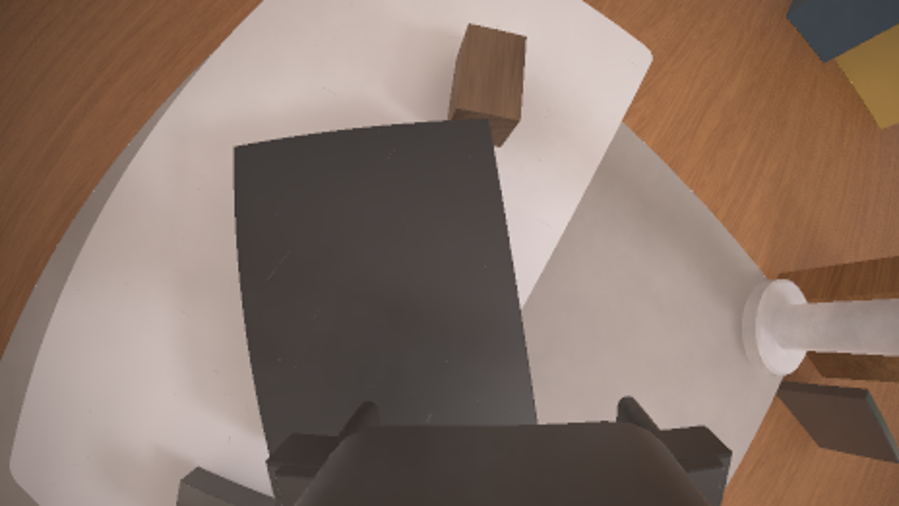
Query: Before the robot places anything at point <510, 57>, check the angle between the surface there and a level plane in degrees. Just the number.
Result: 0
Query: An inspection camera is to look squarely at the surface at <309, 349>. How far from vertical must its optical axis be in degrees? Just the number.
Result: 0
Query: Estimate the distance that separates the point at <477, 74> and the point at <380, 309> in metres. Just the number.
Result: 0.161
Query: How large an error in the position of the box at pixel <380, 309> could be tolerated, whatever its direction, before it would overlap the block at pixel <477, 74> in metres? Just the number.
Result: 0.018
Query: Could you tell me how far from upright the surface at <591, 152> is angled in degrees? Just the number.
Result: 90
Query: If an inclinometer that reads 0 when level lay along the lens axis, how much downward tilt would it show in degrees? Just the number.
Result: 77
